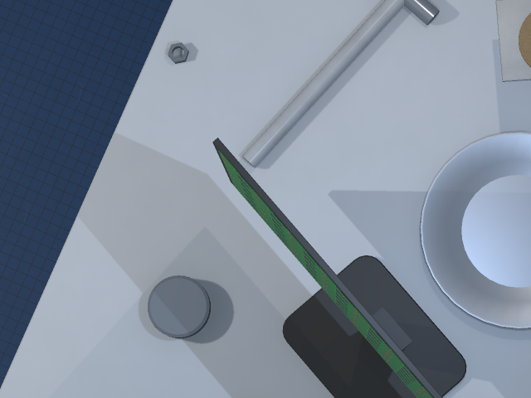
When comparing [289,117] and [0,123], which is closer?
[289,117]

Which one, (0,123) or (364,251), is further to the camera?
(0,123)

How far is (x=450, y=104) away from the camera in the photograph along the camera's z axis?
2.56m

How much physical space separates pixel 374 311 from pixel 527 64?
398mm

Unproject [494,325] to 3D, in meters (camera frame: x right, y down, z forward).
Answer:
(0.313, 0.173, 2.519)

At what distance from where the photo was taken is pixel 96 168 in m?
3.24

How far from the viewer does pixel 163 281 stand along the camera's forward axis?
8.233ft

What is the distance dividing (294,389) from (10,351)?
0.84 metres

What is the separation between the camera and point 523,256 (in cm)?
252.4

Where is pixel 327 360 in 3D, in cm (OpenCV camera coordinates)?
(8.5, 22.1, 251.2)

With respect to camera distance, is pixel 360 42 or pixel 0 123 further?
pixel 0 123

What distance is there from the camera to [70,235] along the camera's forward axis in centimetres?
255.6

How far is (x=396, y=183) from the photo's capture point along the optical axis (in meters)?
2.55

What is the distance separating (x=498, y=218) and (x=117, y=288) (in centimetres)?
53.5

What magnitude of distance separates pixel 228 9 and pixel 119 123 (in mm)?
222

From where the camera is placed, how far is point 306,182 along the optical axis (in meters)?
2.55

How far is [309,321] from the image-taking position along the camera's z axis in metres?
2.52
